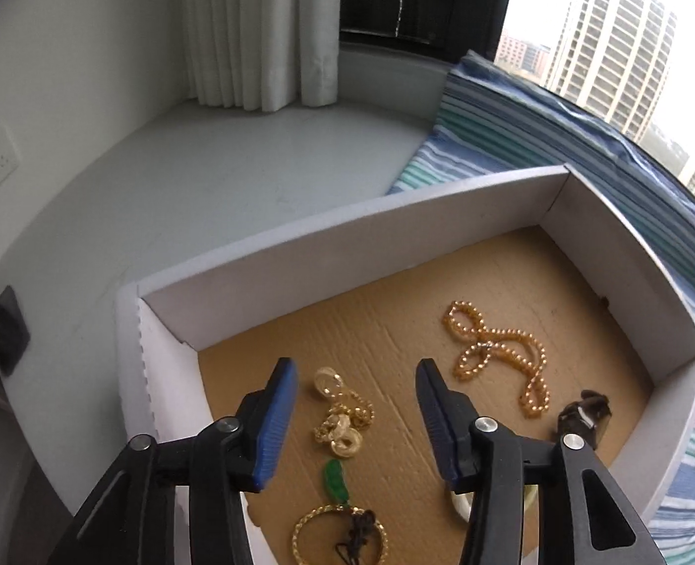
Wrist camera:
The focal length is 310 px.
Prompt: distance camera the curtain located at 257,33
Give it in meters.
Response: 0.382 m

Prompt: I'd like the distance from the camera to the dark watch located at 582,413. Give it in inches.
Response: 7.0 in

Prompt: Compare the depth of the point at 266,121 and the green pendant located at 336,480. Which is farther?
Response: the point at 266,121

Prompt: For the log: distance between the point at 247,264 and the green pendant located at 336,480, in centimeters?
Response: 15.5 cm

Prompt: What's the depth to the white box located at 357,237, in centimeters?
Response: 21.4 cm

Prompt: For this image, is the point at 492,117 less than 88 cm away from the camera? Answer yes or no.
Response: yes

